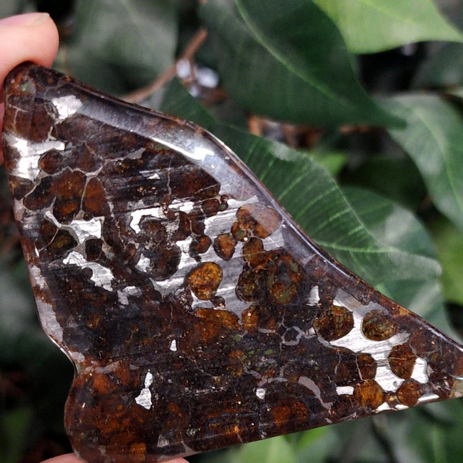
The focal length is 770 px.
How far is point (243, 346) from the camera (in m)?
0.16
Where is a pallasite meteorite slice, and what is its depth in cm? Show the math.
Position in the image: (196, 287)
Edges: (3, 146), (372, 413)
Size in pixels = √((372 - 3)² + (413 - 146)²) = 455 px
Actual size ≈ 9.6 cm
Distance = focal length · actual size / size in pixels = 770 · 9.6 / 455 = 16.2 cm
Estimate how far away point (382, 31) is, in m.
0.17
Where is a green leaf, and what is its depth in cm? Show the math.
Position in the image: (310, 200)
Edges: (169, 86), (424, 278)
Size in pixels = √((424 - 169)² + (278 - 86)²) = 319 px
Actual size ≈ 7.0 cm
Distance = focal length · actual size / size in pixels = 770 · 7.0 / 319 = 16.9 cm
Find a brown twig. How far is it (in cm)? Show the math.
Position in the image: (169, 71)
Edges: (132, 103), (207, 33)
Size in pixels = √((207 - 132)² + (103 - 33)²) = 103 px
Actual size ≈ 2.7 cm
Distance = focal length · actual size / size in pixels = 770 · 2.7 / 103 = 20.2 cm
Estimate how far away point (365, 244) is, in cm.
16.9
